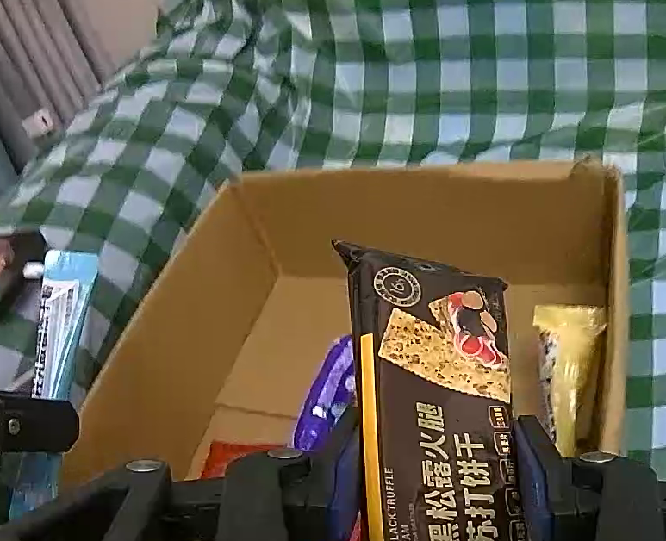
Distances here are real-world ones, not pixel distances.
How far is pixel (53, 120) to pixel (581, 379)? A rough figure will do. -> 852 millimeters
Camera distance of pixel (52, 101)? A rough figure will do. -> 983 millimeters
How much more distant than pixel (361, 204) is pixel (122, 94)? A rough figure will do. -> 164 millimeters
